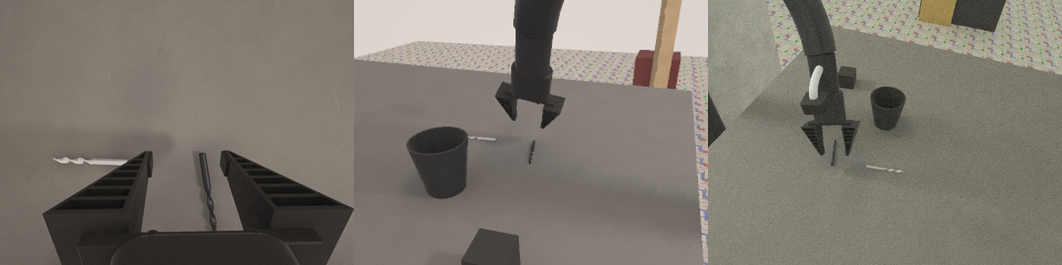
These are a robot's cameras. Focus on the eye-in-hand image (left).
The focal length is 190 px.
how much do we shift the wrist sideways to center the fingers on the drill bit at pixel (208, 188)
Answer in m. 0.021 meters right
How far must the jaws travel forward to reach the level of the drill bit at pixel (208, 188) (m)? approx. 0.016 meters
